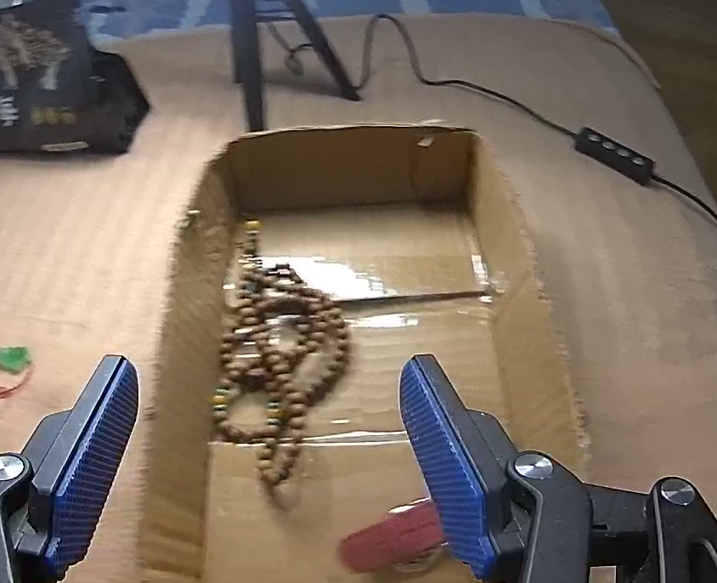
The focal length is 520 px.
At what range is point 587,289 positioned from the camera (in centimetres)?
30.9

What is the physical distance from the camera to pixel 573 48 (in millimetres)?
478

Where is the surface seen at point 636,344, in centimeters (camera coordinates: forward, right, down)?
(28.6, 17.0, 3.6)

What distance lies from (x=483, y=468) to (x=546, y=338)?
16.1 centimetres

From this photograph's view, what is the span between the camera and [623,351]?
0.284m

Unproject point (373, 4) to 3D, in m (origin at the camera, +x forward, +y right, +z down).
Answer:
(0.561, 0.028, -0.340)

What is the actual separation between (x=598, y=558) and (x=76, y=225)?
0.387 m

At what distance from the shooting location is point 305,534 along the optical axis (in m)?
0.228

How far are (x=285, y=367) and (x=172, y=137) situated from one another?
0.248 metres

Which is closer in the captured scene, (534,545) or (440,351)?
(534,545)

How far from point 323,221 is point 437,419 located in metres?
0.251

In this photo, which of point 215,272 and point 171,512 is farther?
point 215,272

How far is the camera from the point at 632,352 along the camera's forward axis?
284mm

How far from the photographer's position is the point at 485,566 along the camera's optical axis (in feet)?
0.234

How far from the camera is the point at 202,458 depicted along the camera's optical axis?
0.786ft

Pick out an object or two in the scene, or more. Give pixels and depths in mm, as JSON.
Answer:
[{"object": "green pendant", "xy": [8, 359], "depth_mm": 282}, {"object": "open box", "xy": [534, 291], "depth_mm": 244}]

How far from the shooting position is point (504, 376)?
0.272m

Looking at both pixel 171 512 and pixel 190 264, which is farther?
pixel 190 264
